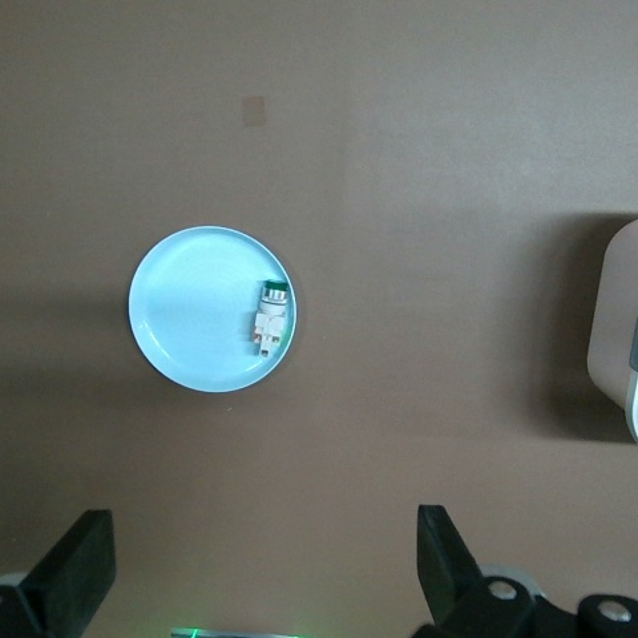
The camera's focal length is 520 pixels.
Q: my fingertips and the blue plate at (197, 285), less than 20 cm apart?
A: Nope.
